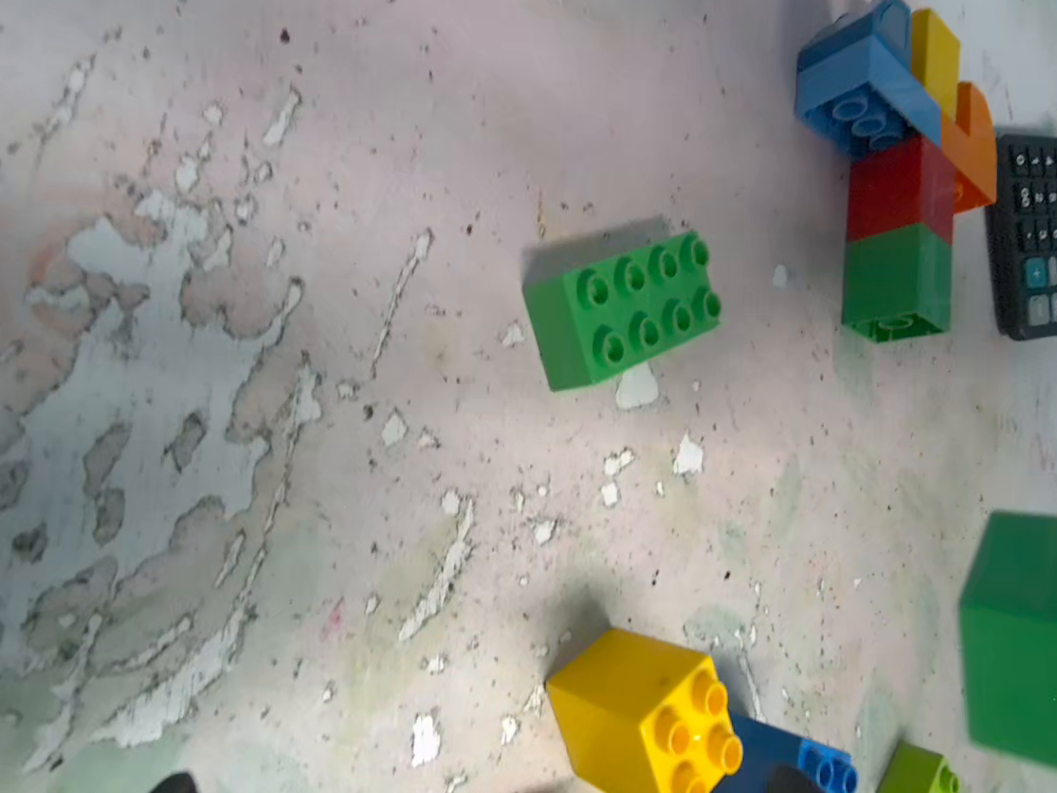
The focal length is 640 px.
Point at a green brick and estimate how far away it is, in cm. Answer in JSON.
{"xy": [637, 302], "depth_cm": 19.5}
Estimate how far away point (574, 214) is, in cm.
20.7
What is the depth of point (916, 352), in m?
0.334
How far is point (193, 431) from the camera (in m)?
0.142
